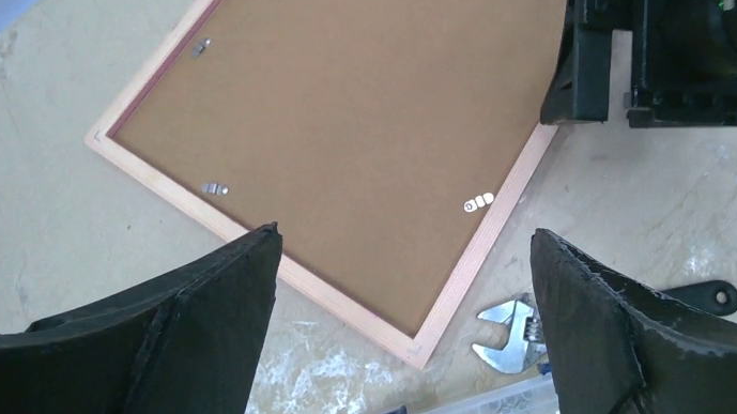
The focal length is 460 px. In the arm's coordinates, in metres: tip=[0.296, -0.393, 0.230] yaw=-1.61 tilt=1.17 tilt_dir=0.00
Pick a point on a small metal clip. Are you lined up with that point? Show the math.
Small metal clip: pixel (201, 45)
Where the gripper would land if lowered straight down: (442, 284)
Offset right in the picture ≈ -0.218 m
Offset up in the picture ≈ 0.210 m
Picture right, in the arm's axes = (cos(yaw), sin(yaw)) = (cos(-1.61), sin(-1.61)) = (-0.039, -0.999)
Picture up, in the arm's axes = (-sin(yaw), cos(yaw)) = (0.999, -0.039)
Move = offset right · picture right + offset up · picture up = -0.218 · (-0.039, -0.999) + 0.210 · (0.999, -0.039) = (0.218, 0.210) m
Target = tip + move = (0.296, -0.393) + (0.218, 0.210) = (0.514, -0.183) m
Length of the move = √(0.218² + 0.210²) = 0.303 m
Lined up (within 0.02 m)? 0.303 ≥ 0.02, so no
